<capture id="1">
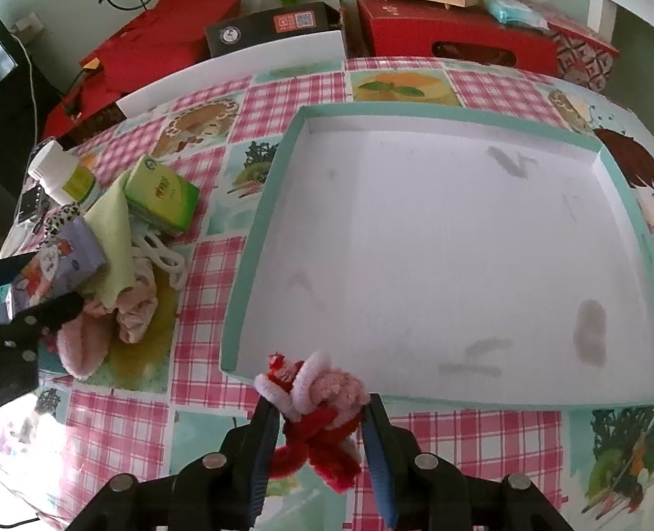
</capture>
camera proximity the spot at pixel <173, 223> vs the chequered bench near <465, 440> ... The chequered bench near <465, 440>.
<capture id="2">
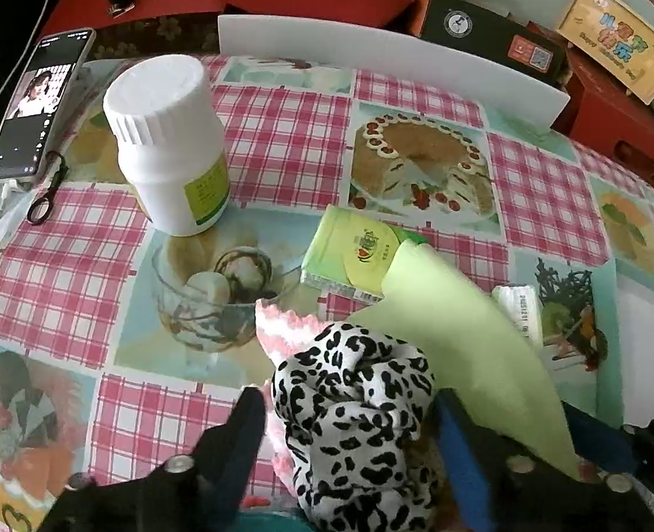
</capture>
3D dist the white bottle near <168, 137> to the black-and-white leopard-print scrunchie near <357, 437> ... 5.6 inches.
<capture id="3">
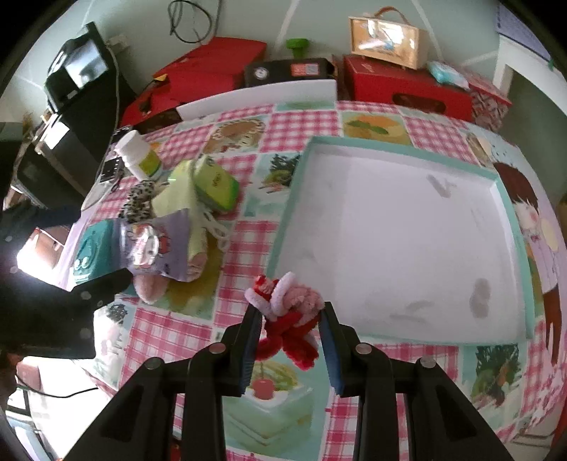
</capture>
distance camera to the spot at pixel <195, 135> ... 14.8 inches.
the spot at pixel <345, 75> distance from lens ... 17.1 inches.
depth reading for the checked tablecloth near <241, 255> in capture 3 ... 9.1 inches.
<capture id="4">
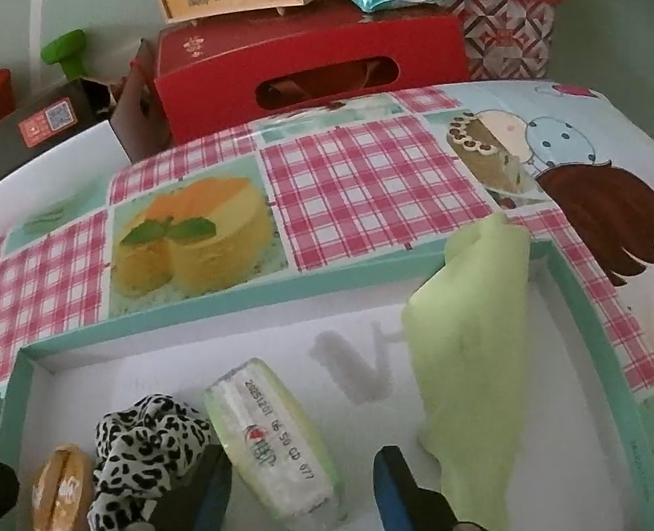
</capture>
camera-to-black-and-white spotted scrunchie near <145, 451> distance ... 5.1 inches.
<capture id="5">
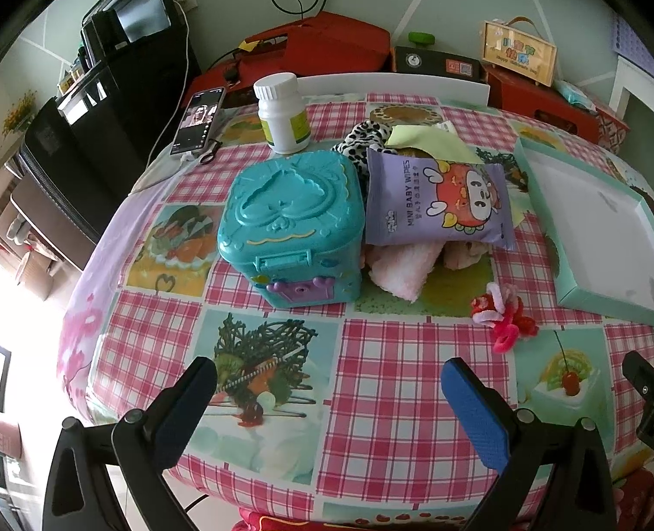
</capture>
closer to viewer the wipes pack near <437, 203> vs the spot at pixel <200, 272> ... The wipes pack near <437, 203>.
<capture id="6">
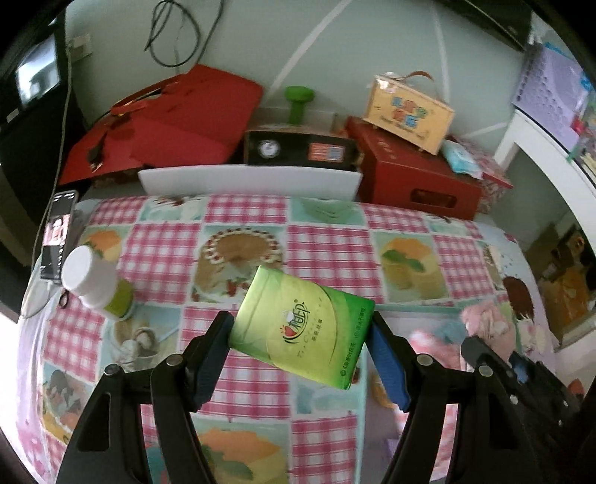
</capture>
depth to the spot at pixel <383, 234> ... 13.2 inches.
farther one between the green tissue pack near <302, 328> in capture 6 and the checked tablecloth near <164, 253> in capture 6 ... The checked tablecloth.
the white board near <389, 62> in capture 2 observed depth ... 13.2 inches.
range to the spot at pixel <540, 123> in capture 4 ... 11.2 inches.
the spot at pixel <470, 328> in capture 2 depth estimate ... 5.5 inches.
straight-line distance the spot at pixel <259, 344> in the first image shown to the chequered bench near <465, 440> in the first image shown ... 5.1 inches.
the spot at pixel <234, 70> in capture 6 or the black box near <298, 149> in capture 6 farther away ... The spot at pixel <234, 70> in capture 6.
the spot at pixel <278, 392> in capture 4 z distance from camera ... 4.4 inches.
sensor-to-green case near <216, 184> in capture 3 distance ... 9.3 inches.
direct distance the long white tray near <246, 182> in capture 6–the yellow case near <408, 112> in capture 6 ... 16.0 inches.
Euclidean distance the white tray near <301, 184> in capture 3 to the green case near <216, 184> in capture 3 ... 3.9 inches.
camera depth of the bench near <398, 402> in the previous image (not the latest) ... 5.8 inches.
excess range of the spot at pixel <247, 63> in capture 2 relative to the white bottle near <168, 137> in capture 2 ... 6.2 inches.
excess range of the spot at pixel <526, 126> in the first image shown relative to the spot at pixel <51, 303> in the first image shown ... 3.5 inches.
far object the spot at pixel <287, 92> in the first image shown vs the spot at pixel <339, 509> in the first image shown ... The spot at pixel <287, 92> in the first image shown.
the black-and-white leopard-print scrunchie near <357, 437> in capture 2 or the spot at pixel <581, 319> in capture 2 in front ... The black-and-white leopard-print scrunchie near <357, 437> in capture 2.
